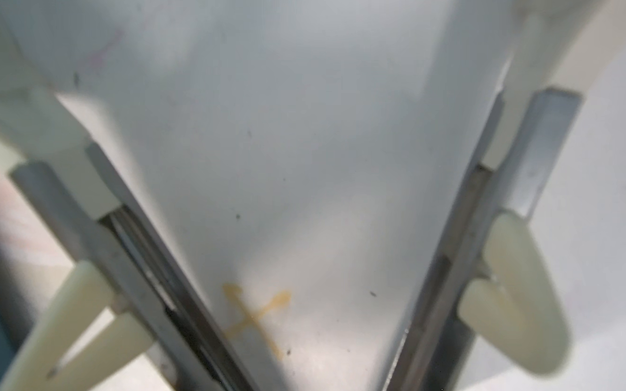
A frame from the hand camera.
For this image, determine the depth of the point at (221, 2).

68 millimeters

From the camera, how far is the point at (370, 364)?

90 millimeters

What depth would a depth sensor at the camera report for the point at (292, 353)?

89 millimeters

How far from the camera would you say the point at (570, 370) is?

90 millimeters

